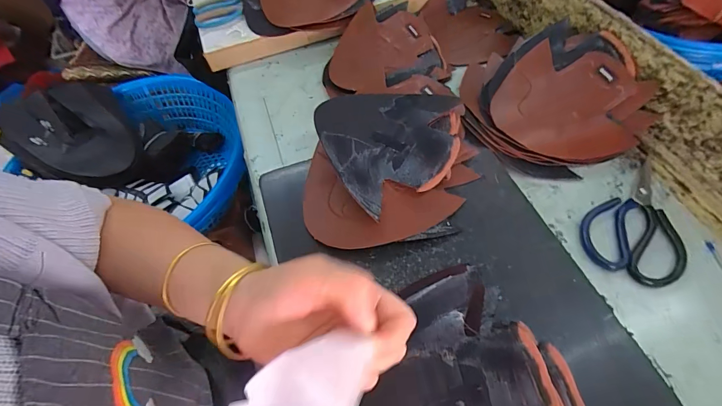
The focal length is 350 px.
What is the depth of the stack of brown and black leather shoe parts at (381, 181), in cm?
43.4
